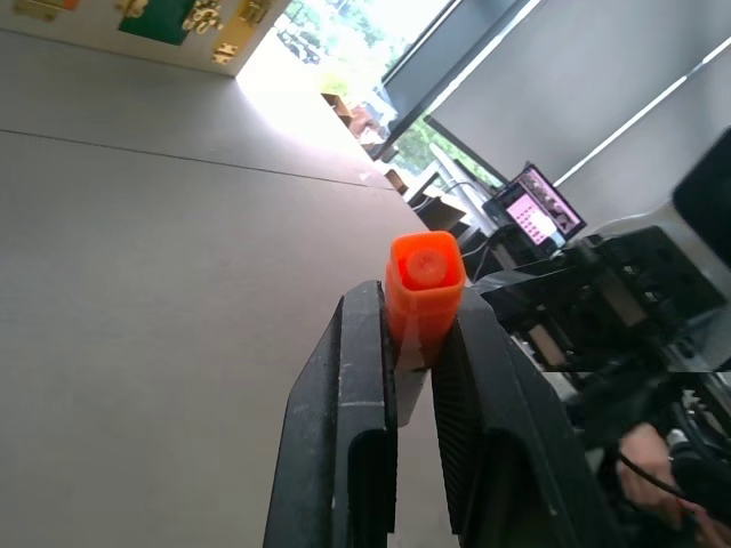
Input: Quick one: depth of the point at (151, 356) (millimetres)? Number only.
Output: 197
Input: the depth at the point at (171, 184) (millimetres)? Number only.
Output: 293
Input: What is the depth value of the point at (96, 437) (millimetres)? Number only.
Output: 158
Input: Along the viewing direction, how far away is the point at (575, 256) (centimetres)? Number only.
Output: 16.7
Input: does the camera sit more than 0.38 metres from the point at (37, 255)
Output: No
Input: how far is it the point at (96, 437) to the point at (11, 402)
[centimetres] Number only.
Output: 2.9
